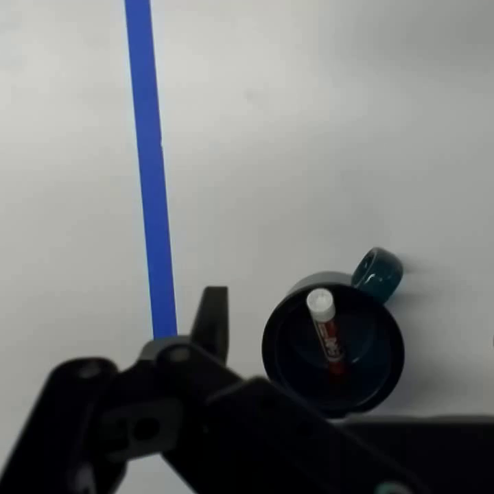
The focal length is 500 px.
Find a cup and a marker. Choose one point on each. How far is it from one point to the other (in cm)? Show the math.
Cup: at (372, 342), depth ~ 42.6 cm
Marker: at (326, 330), depth ~ 36.9 cm
Offset across the image ~ 4.9 cm
Depth offset = 42.6 - 36.9 = 5.7 cm
Distance = sqrt(offset across the image**2 + depth offset**2) = sqrt(4.9**2 + 5.7**2) = 7.5 cm
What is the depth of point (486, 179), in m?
0.427
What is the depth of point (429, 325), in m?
0.446
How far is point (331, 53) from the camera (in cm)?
43.1
